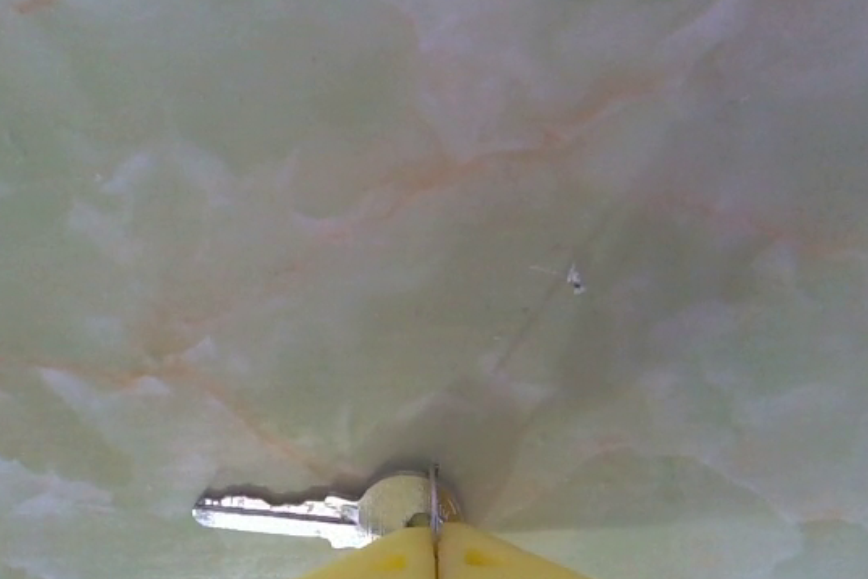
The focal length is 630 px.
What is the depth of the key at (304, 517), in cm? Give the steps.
Real span ≈ 4.2 cm
Edge pixels: (207, 527), (456, 502)
Span in the image = √((456 - 207)² + (527 - 502)²) = 250 px
Depth = focal length · real span / span in the image = 630 · 4.2 / 250 = 10.6 cm
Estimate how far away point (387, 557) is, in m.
0.08
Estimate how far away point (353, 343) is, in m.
0.10
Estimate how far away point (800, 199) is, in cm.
8.6
